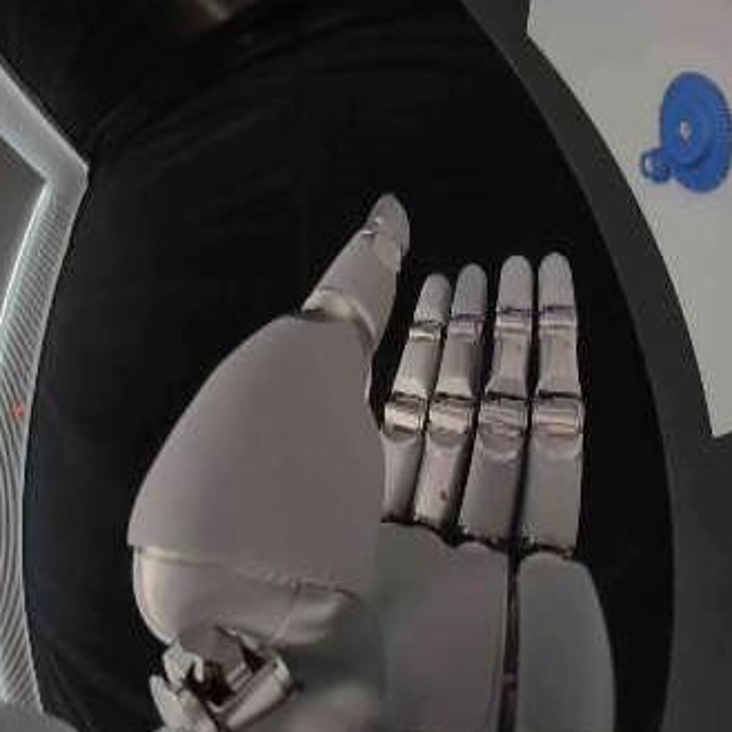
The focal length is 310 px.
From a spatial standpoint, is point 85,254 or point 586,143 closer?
point 586,143

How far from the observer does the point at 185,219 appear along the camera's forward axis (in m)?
0.965

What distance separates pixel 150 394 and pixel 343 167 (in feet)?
2.905

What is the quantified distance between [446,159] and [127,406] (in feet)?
4.146

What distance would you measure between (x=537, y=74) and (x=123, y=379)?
4.380 ft

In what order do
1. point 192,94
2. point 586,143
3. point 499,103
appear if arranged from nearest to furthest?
point 586,143 < point 499,103 < point 192,94

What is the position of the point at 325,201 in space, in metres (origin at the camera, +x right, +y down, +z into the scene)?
(-0.115, -0.385, 0.827)

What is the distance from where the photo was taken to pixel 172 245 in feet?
3.151

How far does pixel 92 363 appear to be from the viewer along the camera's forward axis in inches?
38.22

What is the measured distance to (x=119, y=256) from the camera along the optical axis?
1036 mm

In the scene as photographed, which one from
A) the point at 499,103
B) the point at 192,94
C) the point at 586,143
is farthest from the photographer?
the point at 192,94

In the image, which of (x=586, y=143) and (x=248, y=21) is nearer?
(x=586, y=143)

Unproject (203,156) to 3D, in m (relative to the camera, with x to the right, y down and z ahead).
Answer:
(-0.654, -0.678, 1.001)

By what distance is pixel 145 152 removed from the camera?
111.6cm

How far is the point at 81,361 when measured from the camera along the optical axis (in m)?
0.983

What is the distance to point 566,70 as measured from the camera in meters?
0.211

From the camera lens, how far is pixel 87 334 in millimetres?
1006

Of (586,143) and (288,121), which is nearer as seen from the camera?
(586,143)

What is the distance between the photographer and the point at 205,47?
0.941 metres

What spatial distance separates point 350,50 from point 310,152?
44.4 centimetres

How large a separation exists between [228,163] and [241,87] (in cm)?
36.1

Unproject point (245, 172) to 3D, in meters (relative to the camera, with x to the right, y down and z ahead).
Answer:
(-0.422, -0.549, 0.931)

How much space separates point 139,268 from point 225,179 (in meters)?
0.473
